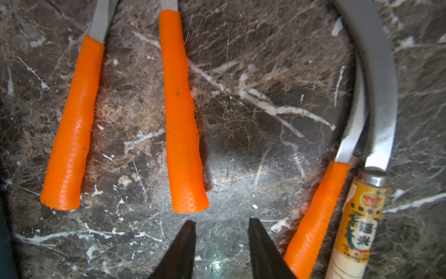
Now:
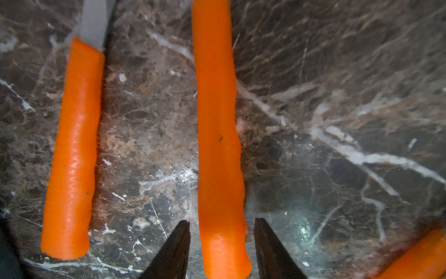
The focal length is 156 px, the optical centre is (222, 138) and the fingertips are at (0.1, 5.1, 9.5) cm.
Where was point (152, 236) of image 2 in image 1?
[133, 194]
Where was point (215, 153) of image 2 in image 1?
[174, 104]
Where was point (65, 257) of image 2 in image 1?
[61, 208]
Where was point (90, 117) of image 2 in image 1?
[92, 87]
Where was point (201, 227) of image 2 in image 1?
[169, 167]
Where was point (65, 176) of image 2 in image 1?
[70, 131]
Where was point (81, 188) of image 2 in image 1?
[80, 143]
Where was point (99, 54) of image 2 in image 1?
[101, 45]
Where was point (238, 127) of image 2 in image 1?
[193, 93]
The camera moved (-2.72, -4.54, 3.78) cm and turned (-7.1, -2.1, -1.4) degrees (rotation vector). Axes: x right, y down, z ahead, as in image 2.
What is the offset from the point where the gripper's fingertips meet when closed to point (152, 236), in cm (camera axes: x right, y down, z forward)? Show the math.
Match in image 1: (133, 194)
Lens distortion: small
Corrected for the turn = (133, 194) rotated by (7.1, 2.1, 1.4) degrees = (142, 170)
Parallax in y = 170 - 236 = -66 px
Pixels from centre = 170 - 138 = 32 px
Depth = (focal length * move down - pixels from centre * move ahead) / parallax = (156 * (-4.54) - 32 * 3.78) / (-66) = (-708.24 - 120.96) / (-66) = -829.2 / (-66) = 12.6 cm
Right of the camera ≈ -5.7 cm
Down from the camera ≈ 7.4 cm
Offset = (right, down, depth) - fingertips = (-5.7, 7.4, 12.6) - (0.1, 5.1, 9.5) = (-5.8, 2.3, 3.1) cm
If I closed now, would that point be between the fingertips? no
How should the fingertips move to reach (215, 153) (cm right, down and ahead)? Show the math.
Match in image 1: (174, 104)
Lens distortion: small, but non-square pixels can throw off triangulation
Depth by eye ≈ 7.6 cm
Right of the camera = (x - centre x) * depth / focal length = (215 - 222) * 7.6 / 156 = -0.3 cm
Down from the camera = (y - centre y) * depth / focal length = (153 - 138) * 7.6 / 156 = 0.7 cm
Offset = (right, down, depth) - fingertips = (-0.3, 0.7, 7.6) - (0.1, 5.1, 9.5) = (-0.4, -4.4, -1.9) cm
If I closed now, would that point be between the fingertips? no
